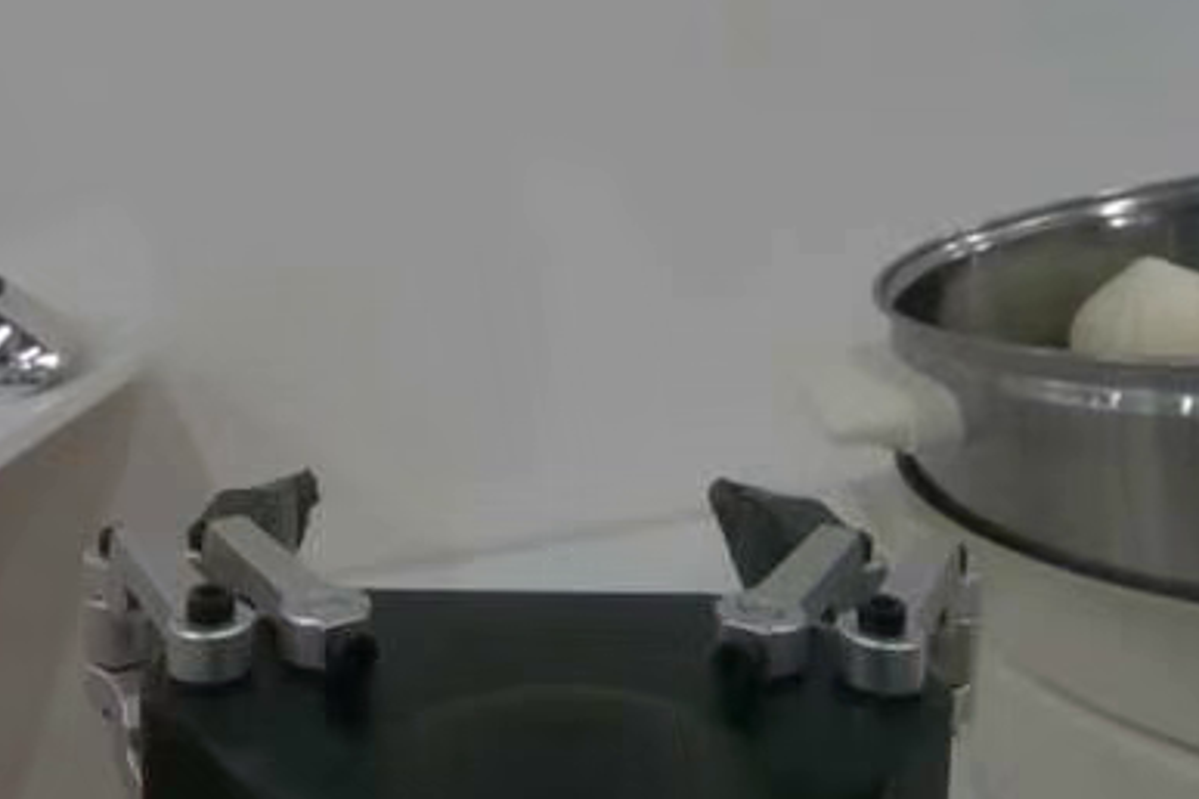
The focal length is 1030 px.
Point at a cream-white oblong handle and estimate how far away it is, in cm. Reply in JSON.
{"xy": [878, 407], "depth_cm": 36.7}
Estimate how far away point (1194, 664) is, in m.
0.29
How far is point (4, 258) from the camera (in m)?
0.80
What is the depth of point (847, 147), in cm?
71.2
